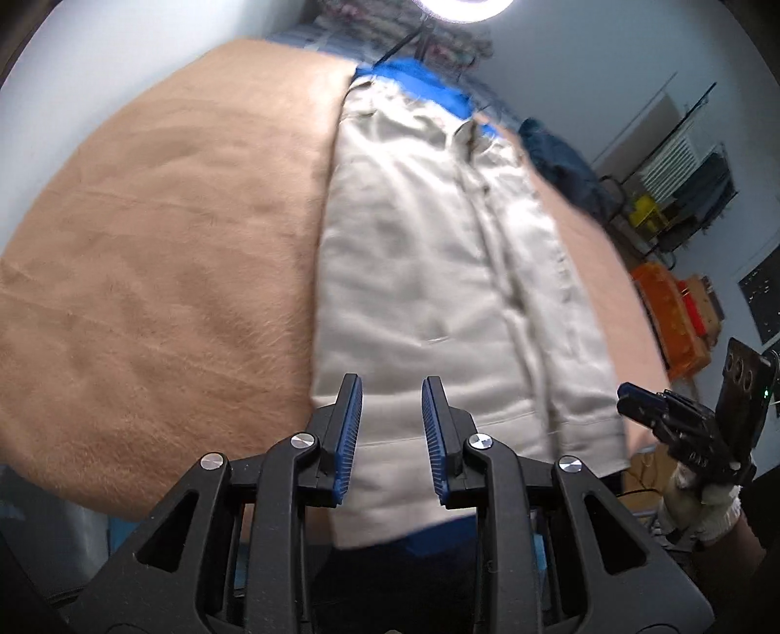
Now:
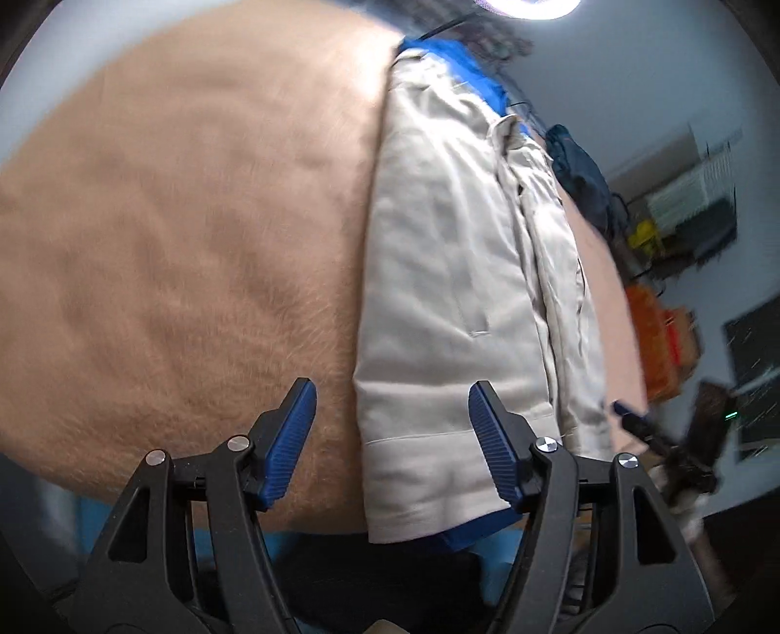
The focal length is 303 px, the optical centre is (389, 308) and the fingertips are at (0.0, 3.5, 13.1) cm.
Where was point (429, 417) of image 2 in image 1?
[383, 425]
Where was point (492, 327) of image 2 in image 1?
[452, 332]
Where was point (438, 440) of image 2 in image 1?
[393, 447]
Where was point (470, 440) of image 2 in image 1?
[424, 442]
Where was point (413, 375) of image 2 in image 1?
[366, 387]
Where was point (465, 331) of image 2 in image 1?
[420, 340]
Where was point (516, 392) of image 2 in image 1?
[485, 393]
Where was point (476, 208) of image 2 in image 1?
[431, 219]
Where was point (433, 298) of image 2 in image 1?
[382, 313]
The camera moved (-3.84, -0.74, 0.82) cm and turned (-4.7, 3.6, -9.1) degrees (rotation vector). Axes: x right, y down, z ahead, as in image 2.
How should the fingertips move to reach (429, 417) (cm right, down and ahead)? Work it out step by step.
Same point in image 1: (383, 425)
Lens distortion: small
With the camera's turn undone = (383, 425) rotated by (4.7, -3.6, 9.1) degrees = (348, 394)
Disparity in x = 348 - 429 = -81 px
Pixels from centre = 348 - 389 = -41 px
Depth = (focal length × move right - pixels from centre × move ahead) / disparity = (303 × (-3.84) - (-41) × 0.82) / (-81) = (-1163.52 - (-33.62)) / (-81) = -1129.9 / (-81) = 13.9 cm
Right of the camera ≈ 2.0 cm
Down from the camera ≈ 5.4 cm
Offset = (right, down, depth) - fingertips = (2.0, 5.4, 13.9) - (0.0, 3.5, 13.1) = (2.0, 1.9, 0.8) cm
Between the fingers? no
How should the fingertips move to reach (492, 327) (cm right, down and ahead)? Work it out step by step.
Same point in image 1: (452, 332)
Lens distortion: small
With the camera's turn undone = (452, 332) rotated by (4.7, -3.6, 9.1) degrees = (430, 315)
Disparity in x = 430 - 492 = -62 px
Pixels from centre = 430 - 389 = 41 px
Depth = (focal length × move right - pixels from centre × move ahead) / disparity = (303 × (-3.84) - 41 × 0.82) / (-62) = (-1163.52 - 33.62) / (-62) = -1197.14 / (-62) = 19.3 cm
Right of the camera ≈ 6.8 cm
Down from the camera ≈ 1.3 cm
Offset = (right, down, depth) - fingertips = (6.8, 1.3, 19.3) - (0.0, 3.5, 13.1) = (6.8, -2.2, 6.2) cm
Between the fingers? no
